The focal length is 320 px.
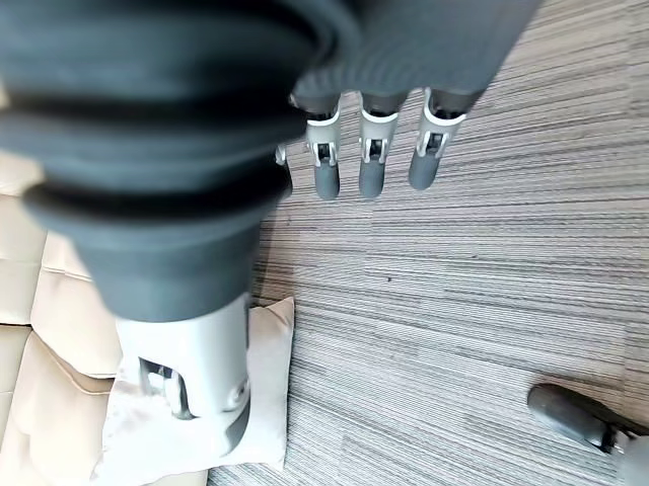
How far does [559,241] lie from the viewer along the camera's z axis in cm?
53.8

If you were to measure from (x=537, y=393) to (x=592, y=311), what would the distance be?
155 mm

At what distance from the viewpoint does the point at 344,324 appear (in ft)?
2.508

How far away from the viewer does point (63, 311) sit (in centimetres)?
75.7

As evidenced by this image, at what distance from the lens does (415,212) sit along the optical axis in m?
0.696

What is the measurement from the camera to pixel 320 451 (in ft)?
2.464

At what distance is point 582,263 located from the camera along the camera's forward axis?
0.517 m

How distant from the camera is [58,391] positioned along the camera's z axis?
2.347 feet

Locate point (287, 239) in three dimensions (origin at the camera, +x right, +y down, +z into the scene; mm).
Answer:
(-66, -57, 905)

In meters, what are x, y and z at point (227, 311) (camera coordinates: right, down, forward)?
(-0.016, 0.010, 0.061)

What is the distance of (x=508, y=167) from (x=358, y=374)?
0.518 m

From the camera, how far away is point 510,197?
1.930ft

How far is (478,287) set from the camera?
0.604 m

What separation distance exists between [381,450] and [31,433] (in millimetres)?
815

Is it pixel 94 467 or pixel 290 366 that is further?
pixel 290 366

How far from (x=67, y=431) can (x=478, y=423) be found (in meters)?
0.809

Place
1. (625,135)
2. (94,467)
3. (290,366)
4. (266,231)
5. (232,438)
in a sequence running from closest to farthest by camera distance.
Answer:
1. (232,438)
2. (625,135)
3. (94,467)
4. (290,366)
5. (266,231)

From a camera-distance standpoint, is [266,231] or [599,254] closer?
[599,254]

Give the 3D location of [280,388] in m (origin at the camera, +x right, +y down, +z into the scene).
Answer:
(-0.074, 0.317, 0.790)

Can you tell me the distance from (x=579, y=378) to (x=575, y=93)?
47.2 cm

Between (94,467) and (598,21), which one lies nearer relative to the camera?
(598,21)

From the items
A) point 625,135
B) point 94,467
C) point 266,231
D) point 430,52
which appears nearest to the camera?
point 430,52

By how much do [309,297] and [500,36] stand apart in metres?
0.779
